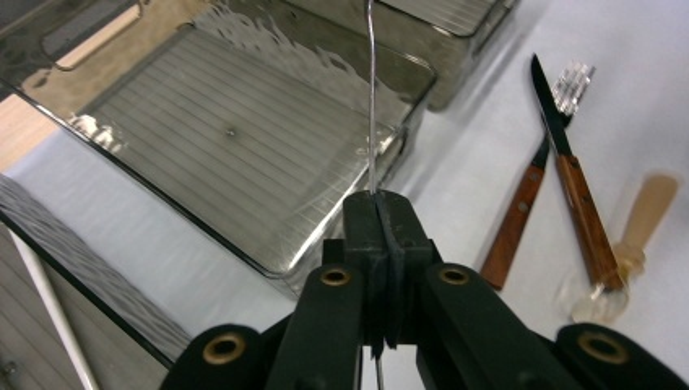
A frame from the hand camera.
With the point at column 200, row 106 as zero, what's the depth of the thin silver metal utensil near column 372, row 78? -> -5.9 centimeters
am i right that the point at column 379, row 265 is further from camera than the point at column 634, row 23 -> No
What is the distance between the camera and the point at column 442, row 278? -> 7.1 centimeters
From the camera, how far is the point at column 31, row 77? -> 25.7 centimeters
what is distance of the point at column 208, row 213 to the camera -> 25.3 centimeters
